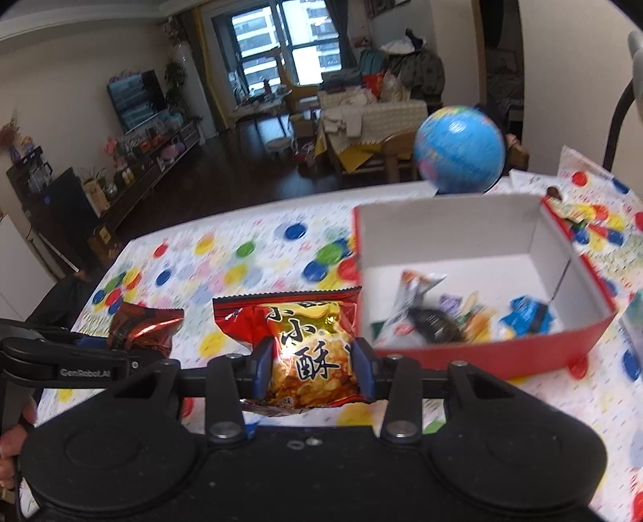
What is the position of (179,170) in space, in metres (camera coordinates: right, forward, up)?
(-1.725, 3.362, 1.304)

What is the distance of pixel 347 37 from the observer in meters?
3.479

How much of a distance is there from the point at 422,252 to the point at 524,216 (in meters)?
0.166

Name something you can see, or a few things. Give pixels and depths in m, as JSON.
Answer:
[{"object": "blue globe", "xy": [460, 150], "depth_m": 0.330}, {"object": "bench", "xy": [240, 264], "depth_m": 0.517}]

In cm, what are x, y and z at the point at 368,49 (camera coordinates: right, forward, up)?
(76.3, 340.6, 326.3)

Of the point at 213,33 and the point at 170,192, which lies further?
the point at 213,33

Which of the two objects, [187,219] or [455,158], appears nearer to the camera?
[455,158]

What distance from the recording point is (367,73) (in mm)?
2830

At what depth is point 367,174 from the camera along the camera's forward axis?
6.936ft

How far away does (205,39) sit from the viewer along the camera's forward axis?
334.1cm

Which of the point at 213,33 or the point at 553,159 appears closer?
the point at 553,159

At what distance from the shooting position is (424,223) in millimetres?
383

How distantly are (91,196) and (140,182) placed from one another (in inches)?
27.93

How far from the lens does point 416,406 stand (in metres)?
0.066

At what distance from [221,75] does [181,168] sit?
6.116 feet

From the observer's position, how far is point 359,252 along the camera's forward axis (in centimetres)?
31.8

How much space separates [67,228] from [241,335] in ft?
8.092

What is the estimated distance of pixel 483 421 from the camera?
2.10 inches
